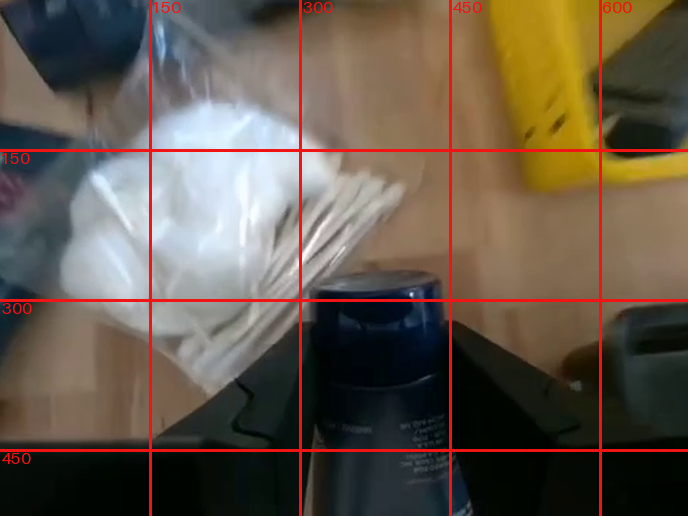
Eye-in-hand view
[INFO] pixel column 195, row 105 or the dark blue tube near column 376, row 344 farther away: pixel column 195, row 105
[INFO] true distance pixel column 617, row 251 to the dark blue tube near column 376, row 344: 11.1 cm
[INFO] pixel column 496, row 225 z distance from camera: 15.4 cm
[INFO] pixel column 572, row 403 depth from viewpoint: 6.7 cm
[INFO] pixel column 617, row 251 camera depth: 15.5 cm
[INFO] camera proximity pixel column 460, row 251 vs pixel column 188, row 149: pixel column 188, row 149
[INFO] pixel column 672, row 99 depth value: 12.7 cm
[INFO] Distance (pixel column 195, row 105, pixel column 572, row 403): 12.2 cm
